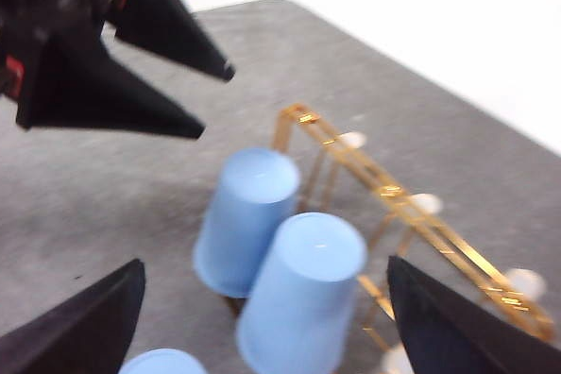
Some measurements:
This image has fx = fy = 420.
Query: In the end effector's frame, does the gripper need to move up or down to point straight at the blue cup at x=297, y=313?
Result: down
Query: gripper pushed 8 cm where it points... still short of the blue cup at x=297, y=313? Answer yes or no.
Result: yes
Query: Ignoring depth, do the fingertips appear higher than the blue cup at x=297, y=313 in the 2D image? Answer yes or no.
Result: yes
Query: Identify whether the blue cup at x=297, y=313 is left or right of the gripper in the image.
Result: right
